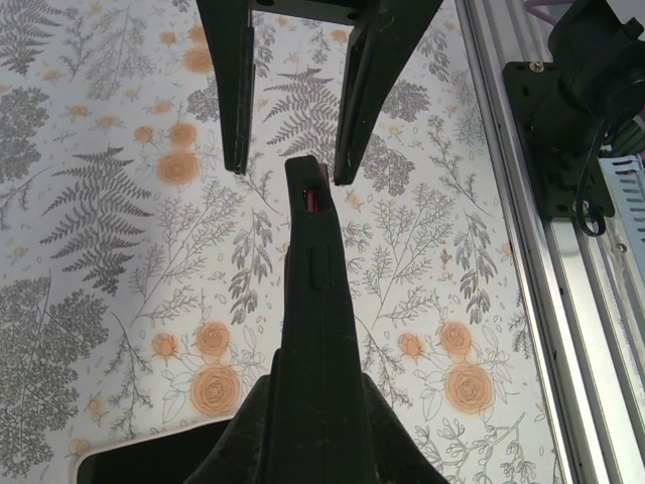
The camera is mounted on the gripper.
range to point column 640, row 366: 0.369 metres
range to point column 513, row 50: 0.520 metres
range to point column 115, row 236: 0.388 metres
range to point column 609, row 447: 0.345 metres
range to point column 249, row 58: 0.147 metres
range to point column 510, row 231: 0.422 metres
